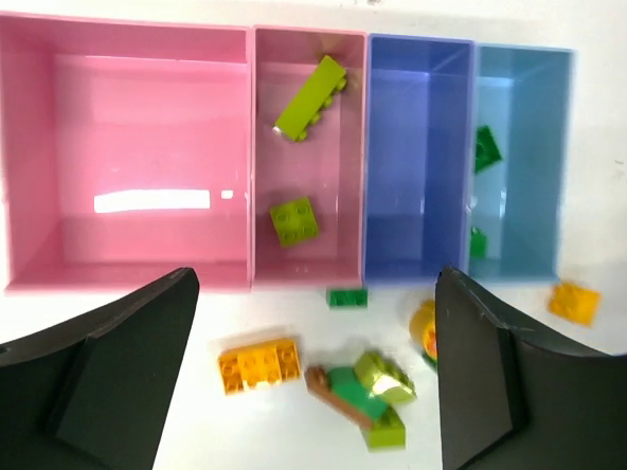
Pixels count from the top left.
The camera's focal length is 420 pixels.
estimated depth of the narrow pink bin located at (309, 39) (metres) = 0.277
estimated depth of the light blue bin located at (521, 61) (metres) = 0.311
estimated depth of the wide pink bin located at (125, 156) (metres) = 0.320
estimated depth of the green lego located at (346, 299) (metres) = 0.338
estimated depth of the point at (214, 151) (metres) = 0.329
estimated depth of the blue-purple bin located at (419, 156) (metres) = 0.352
